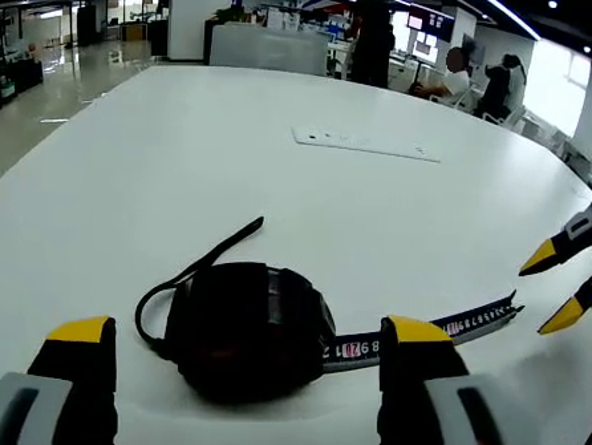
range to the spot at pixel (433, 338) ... 87 millimetres.
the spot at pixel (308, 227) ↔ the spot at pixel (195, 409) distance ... 202 millimetres.
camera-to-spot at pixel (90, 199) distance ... 259 millimetres.
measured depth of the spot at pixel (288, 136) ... 462 millimetres.
